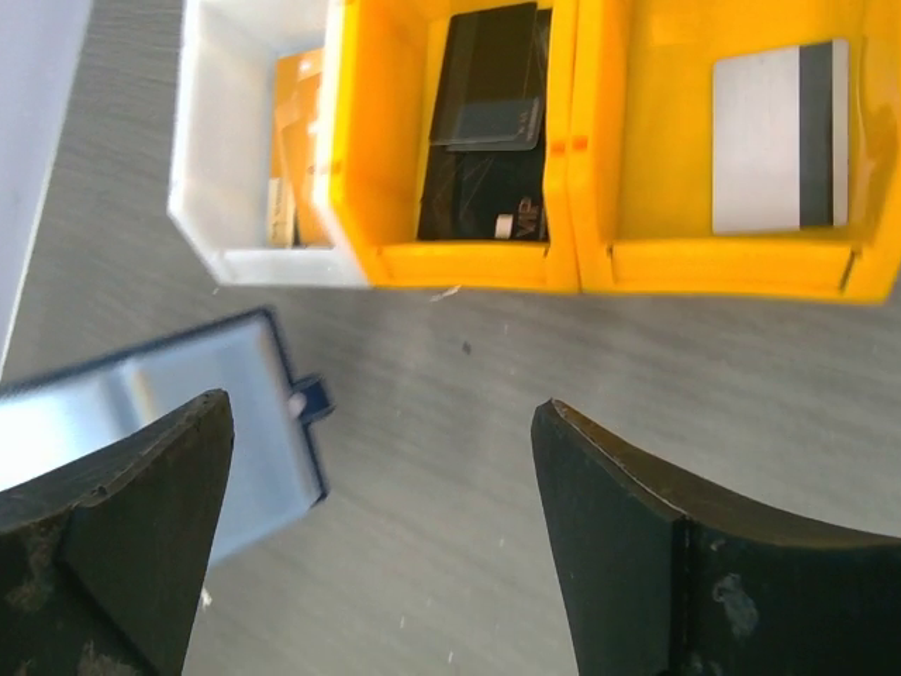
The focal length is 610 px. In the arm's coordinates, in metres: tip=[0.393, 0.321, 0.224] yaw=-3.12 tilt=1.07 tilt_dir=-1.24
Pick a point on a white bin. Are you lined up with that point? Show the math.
White bin: pixel (242, 34)
Spot straight below the gripper: (575, 407)
Gap right in the image ≈ -0.193 m
Gap up in the image ≈ 0.241 m
Image right, in the arm's axes = (cos(yaw), sin(yaw)) = (cos(-3.12), sin(-3.12)) = (-1.000, -0.022)
Image up, in the arm's axes = (-sin(yaw), cos(yaw)) = (0.022, -1.000)
Move = gap right × image right + gap up × image up = -0.193 × (-1.000, -0.022) + 0.241 × (0.022, -1.000) = (0.198, -0.237) m
Goal = tip + move = (0.393, 0.321) + (0.198, -0.237) = (0.591, 0.084) m
Length of the move = √(0.198² + (-0.237)²) = 0.309 m
Lined up (within 0.02 m)? 0.309 ≥ 0.02, so no
